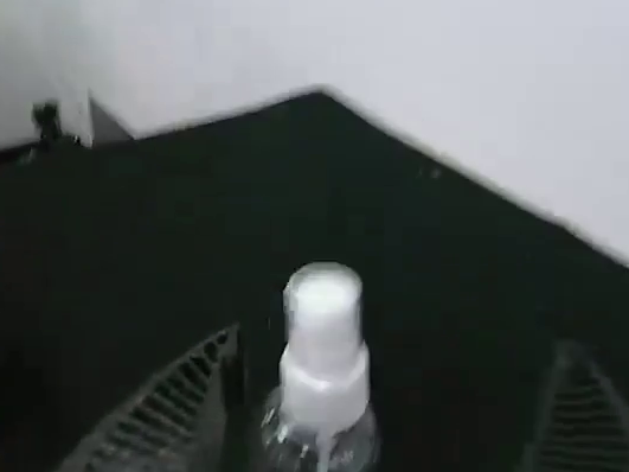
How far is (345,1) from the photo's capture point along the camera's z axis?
547 mm

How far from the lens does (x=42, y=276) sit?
0.32 m

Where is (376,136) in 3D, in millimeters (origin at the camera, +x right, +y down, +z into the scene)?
(53, -85, 468)

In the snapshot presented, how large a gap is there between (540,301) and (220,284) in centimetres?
19.4

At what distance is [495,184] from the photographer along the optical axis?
47.3 centimetres

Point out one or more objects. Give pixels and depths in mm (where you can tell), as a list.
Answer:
- white wall (462,64): 467 mm
- clear bottle (323,378)

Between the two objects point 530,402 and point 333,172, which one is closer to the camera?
point 530,402

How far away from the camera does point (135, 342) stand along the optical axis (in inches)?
11.24

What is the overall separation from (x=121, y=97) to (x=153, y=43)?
234 millimetres

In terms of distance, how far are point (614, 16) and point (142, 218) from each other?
34.8 cm

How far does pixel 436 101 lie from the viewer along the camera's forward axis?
0.50 m

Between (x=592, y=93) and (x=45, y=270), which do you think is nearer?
(x=45, y=270)

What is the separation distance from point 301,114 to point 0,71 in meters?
1.35

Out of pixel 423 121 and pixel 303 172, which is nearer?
pixel 303 172

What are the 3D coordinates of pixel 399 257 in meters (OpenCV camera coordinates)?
(0.056, 0.014, 0.351)

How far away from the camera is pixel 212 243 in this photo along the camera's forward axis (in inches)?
13.83

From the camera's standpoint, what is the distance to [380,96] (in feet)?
1.79

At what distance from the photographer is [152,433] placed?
91 millimetres
